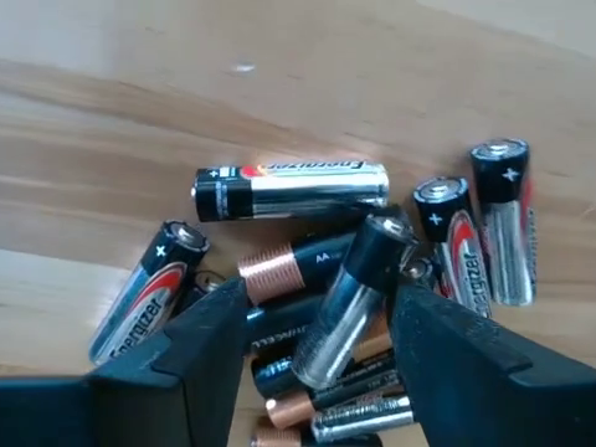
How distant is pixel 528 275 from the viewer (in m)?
0.123

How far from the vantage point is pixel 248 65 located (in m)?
0.099

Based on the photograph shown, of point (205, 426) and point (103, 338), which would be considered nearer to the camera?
point (205, 426)

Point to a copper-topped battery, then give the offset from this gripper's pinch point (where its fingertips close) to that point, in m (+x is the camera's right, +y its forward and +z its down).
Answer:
(291,267), offset (-0.009, 0.002, -0.007)

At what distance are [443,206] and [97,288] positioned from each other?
0.104 m

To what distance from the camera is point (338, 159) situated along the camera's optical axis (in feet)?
0.368

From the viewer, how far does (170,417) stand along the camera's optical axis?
53mm

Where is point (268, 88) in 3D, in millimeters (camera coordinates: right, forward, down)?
(-8, 102, -34)

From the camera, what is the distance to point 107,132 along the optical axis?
0.102 metres

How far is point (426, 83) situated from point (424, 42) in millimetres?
10

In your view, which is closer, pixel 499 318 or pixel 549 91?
pixel 549 91

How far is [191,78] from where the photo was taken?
9.9cm

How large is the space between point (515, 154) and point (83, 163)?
0.115 meters

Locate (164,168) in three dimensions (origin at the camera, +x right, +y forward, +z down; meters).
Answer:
(-0.036, 0.108, -0.015)

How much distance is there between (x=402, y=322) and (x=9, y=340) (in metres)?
0.122

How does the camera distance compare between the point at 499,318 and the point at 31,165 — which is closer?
the point at 31,165

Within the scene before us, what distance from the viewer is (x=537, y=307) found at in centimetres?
14.2

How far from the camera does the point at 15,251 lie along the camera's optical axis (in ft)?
0.369
